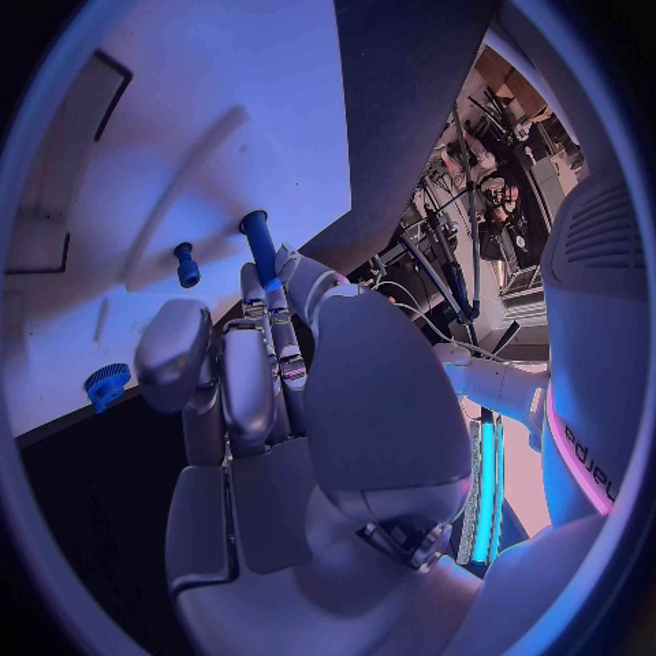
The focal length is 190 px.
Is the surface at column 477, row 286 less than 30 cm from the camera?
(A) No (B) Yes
A
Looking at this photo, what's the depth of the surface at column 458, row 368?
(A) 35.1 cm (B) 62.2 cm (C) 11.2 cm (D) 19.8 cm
A
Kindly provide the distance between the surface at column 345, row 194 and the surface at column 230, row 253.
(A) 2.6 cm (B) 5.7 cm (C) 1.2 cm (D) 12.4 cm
D
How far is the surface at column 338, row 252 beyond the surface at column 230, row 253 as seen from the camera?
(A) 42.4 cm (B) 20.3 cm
B
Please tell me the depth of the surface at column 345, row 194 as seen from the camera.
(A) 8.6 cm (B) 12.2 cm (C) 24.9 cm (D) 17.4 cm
D
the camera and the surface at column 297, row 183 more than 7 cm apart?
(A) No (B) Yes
B
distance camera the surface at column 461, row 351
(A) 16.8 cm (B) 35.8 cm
B
